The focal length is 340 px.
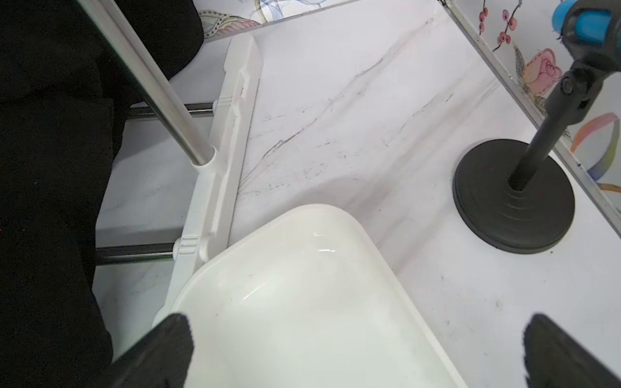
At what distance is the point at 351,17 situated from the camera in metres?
0.496

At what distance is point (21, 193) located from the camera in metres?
0.252

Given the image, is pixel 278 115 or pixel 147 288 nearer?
pixel 147 288

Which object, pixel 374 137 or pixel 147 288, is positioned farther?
pixel 374 137

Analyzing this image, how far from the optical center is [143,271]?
37.0 centimetres

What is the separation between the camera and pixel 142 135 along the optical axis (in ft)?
1.489

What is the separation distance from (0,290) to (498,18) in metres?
0.571

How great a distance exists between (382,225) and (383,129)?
0.371ft

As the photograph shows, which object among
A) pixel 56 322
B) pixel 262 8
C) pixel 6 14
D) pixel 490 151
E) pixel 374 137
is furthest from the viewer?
pixel 262 8

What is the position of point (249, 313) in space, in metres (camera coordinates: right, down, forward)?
(-0.051, 0.096, 0.331)

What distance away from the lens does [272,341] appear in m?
0.318

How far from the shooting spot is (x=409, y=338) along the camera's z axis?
0.931ft

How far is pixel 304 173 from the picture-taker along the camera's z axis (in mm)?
389

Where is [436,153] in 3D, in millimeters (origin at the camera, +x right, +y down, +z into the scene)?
(144, -44, 368)

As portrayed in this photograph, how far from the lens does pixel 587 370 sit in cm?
7.0

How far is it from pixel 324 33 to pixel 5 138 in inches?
15.04

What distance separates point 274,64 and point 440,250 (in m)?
0.323

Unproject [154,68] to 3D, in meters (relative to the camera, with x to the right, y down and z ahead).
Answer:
(-0.112, -0.087, 0.258)

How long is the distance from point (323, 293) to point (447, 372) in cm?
12.7

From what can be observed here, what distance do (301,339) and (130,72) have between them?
0.237 m

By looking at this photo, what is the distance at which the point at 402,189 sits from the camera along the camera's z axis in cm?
35.8

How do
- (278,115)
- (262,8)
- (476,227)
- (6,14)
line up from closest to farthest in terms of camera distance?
1. (6,14)
2. (476,227)
3. (278,115)
4. (262,8)
